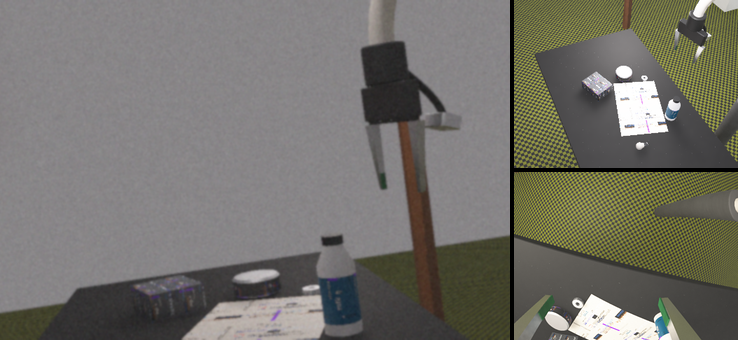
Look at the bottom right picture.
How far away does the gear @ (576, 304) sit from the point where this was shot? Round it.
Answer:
30 centimeters from the camera.
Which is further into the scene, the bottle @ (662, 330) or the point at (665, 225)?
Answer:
The point at (665, 225) is more distant.
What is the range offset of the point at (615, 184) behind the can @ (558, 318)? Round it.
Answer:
62 centimeters.
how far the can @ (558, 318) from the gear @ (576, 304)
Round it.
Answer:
Around 8 centimeters.
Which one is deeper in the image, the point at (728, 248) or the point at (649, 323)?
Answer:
The point at (728, 248) is deeper.
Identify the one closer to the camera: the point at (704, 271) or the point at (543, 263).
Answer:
Should be the point at (543, 263).
